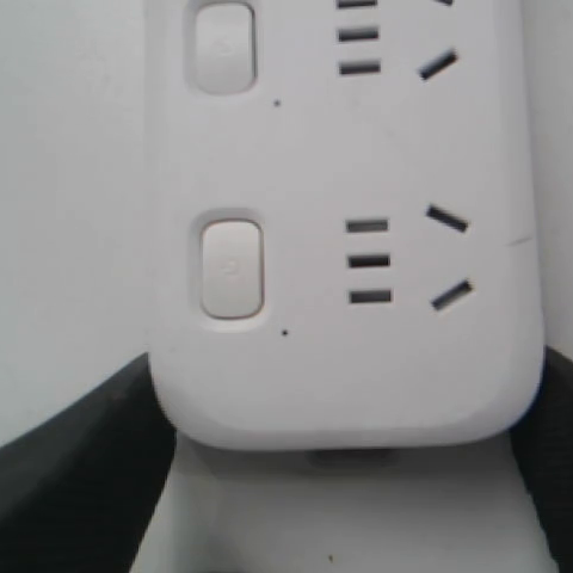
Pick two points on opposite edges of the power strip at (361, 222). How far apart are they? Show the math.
Physical size ≈ 6.4 cm
Edges: (154, 225), (534, 220)
Apparent size = sqrt((534 - 154)^2 + (225 - 220)^2) = 380 px
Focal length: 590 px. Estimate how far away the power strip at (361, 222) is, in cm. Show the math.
Depth = focal length * physical size / apparent size = 590 * 6.4 / 380 = 9.9 cm
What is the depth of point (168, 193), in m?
0.10
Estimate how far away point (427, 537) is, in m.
0.12
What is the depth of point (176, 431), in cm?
8.5
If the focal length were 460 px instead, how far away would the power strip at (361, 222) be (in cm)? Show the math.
Depth = focal length * physical size / apparent size = 460 * 6.4 / 380 = 7.7 cm
